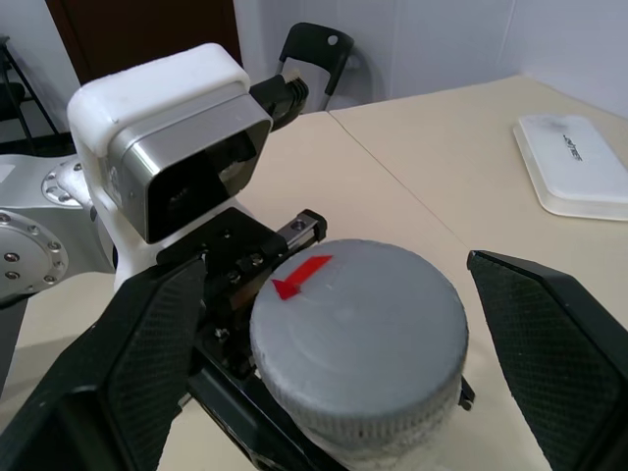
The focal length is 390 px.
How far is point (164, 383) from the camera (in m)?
0.07
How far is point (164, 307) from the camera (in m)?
0.07
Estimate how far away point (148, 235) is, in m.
0.12
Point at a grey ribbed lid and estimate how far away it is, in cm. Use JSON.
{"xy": [360, 353], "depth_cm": 7.6}
